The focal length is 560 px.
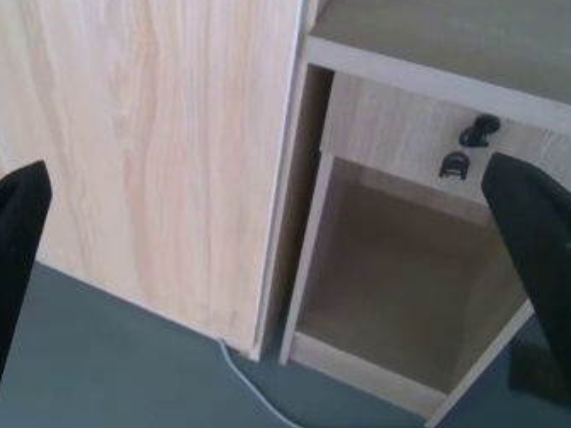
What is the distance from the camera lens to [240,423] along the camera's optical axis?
100.2 centimetres

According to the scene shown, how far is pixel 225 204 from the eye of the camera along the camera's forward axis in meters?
0.740

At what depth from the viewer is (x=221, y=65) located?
0.575 meters

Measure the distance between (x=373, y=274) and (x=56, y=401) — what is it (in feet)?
2.069

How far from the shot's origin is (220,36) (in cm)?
55.2

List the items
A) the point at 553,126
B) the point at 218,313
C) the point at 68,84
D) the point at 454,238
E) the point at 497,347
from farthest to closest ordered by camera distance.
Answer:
the point at 454,238 > the point at 218,313 > the point at 497,347 > the point at 68,84 > the point at 553,126

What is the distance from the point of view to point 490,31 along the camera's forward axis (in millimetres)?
548

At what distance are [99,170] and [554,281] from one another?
2.518 feet

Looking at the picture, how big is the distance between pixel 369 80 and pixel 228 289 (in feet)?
1.519

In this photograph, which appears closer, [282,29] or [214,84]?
[282,29]

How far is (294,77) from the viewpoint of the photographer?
557 millimetres

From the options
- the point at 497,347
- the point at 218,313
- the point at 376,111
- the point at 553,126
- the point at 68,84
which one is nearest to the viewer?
the point at 553,126

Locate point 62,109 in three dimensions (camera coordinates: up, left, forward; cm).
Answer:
(14.4, 30.9, 73.0)

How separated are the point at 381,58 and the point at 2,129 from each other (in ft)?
2.041

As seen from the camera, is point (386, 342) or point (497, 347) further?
point (386, 342)

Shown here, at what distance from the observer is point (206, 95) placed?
0.615m

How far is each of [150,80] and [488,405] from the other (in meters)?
0.855

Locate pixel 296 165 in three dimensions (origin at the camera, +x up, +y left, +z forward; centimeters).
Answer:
(5.8, -1.1, 67.1)

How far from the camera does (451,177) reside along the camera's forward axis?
23.20 inches

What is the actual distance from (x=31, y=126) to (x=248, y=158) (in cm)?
36.4

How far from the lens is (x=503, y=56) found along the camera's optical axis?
523 mm

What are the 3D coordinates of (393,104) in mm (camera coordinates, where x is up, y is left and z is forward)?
(106, -102, 552)

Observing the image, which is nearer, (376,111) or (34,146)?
(376,111)
